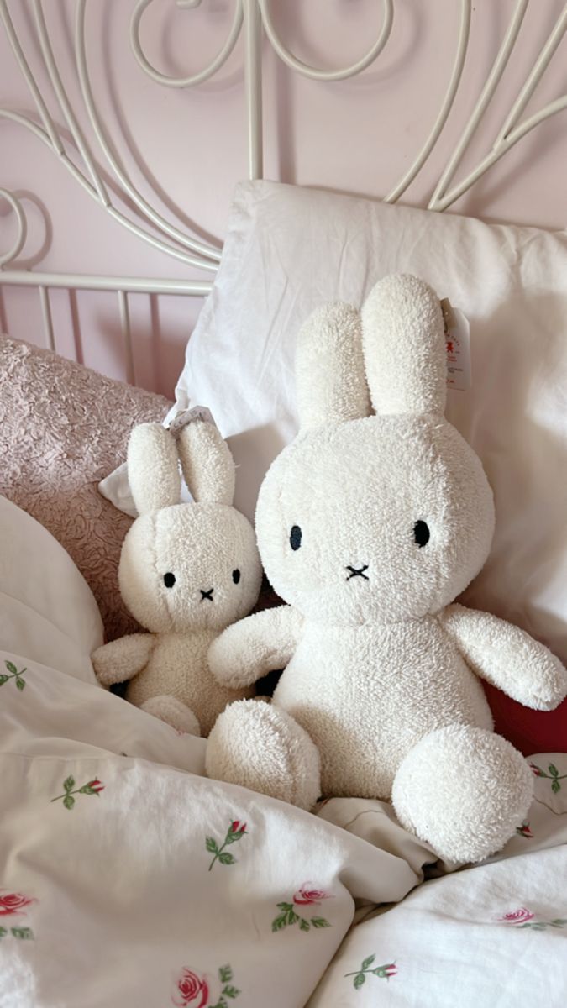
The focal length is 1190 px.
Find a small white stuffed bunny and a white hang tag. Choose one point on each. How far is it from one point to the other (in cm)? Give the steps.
Small white stuffed bunny: pixel (180, 576), depth ≈ 72.2 cm
White hang tag: pixel (457, 348), depth ≈ 71.4 cm
Difference in the image plane ≈ 21.6 cm
Depth difference = 72.2 - 71.4 = 0.8 cm
Straight-line distance = √(difference in the image plane² + depth difference²) = √(21.6² + 0.8²) = 21.6 cm
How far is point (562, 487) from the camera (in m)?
0.704
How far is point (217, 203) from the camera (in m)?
0.946
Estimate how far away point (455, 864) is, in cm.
60.8
